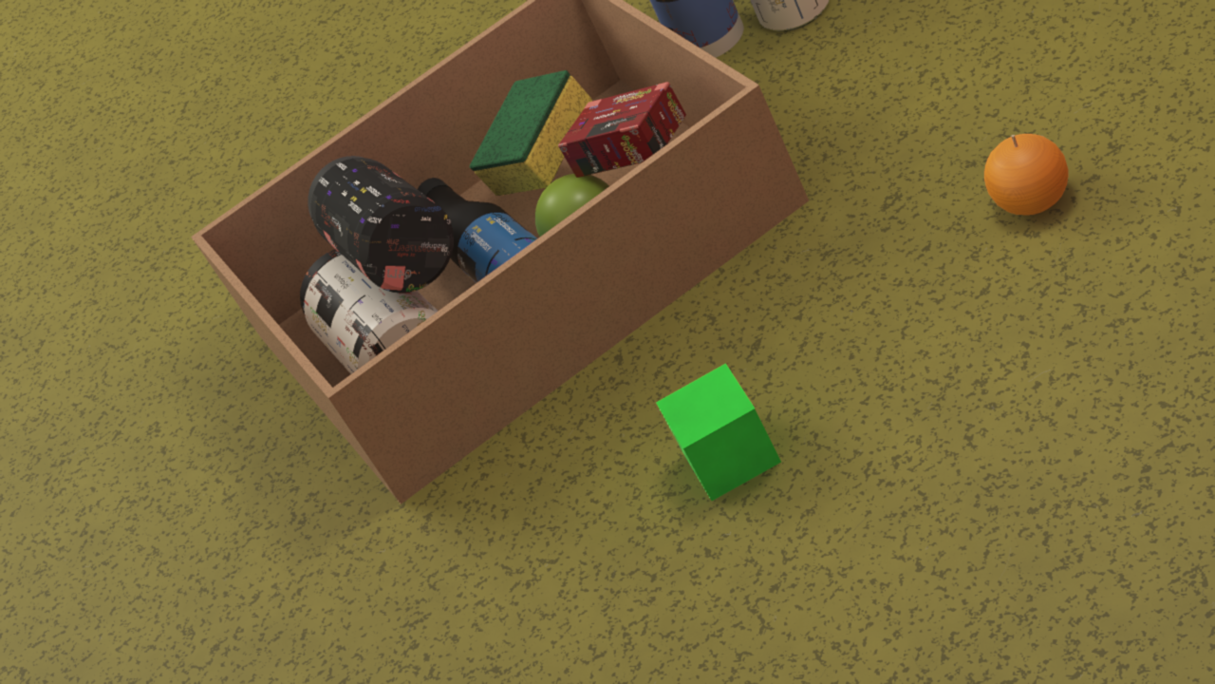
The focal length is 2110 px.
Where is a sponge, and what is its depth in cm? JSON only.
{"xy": [529, 133], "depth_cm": 170.8}
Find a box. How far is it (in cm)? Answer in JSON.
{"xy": [622, 129], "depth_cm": 164.1}
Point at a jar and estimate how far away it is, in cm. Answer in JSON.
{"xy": [381, 223], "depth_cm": 159.4}
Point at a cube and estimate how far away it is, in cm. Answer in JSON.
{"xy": [719, 431], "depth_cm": 144.6}
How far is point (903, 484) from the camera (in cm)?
142.0
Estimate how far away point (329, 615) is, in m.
1.548
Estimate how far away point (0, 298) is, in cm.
204.9
